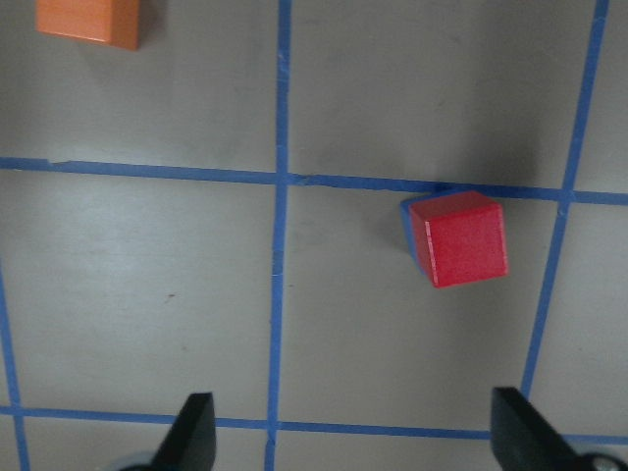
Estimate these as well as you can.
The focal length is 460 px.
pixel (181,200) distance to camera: 38 centimeters.
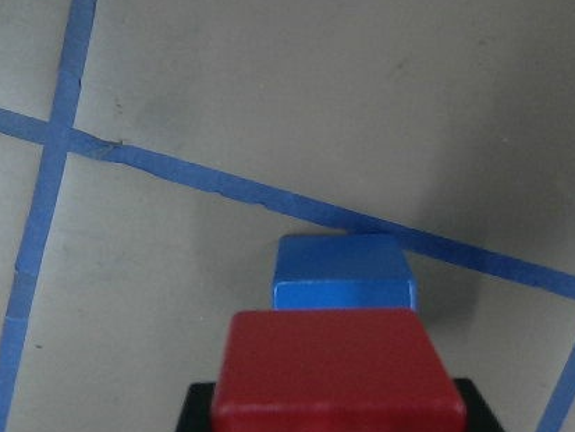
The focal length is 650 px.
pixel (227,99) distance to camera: 26 centimeters.
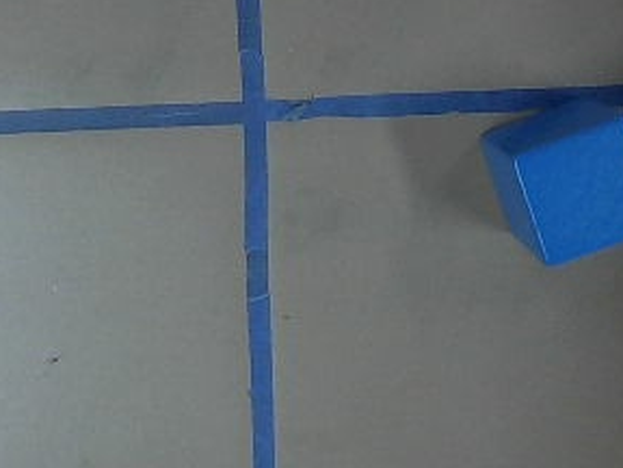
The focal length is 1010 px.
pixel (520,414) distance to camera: 49 centimeters.
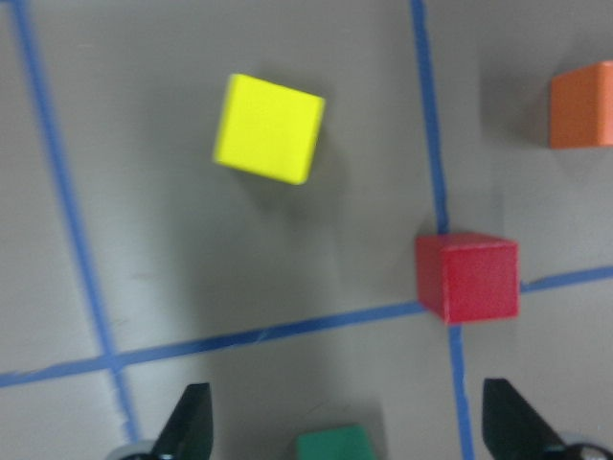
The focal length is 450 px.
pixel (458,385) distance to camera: 35 centimeters.
